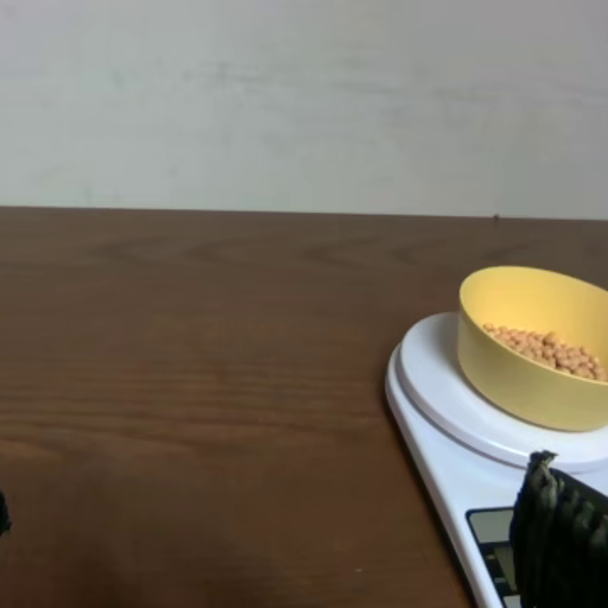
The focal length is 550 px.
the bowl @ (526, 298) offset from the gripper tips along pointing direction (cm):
25.8
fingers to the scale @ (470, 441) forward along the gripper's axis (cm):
16.5
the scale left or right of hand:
right
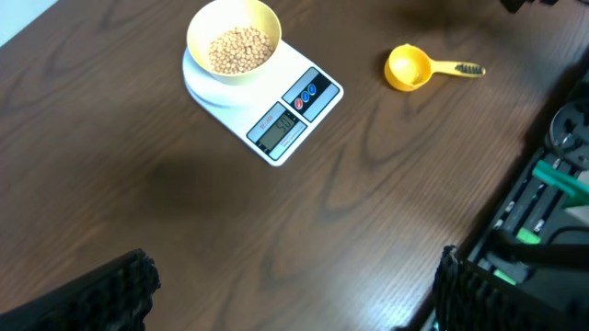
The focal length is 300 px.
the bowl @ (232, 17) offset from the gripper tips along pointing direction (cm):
38.2
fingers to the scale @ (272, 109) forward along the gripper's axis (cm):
33.4
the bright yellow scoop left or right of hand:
right
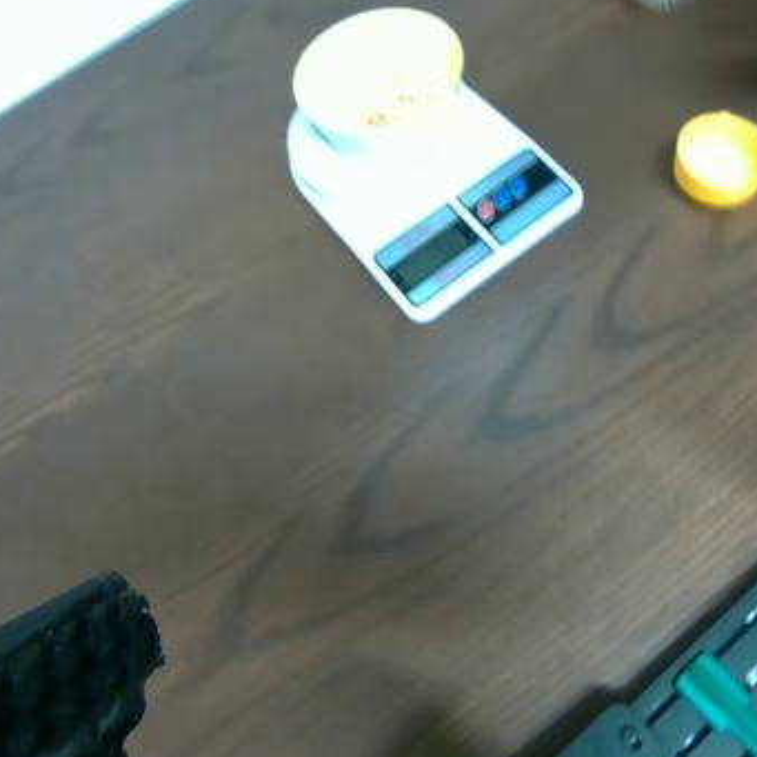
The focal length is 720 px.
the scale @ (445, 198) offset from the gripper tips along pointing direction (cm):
44.2
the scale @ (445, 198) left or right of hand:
left
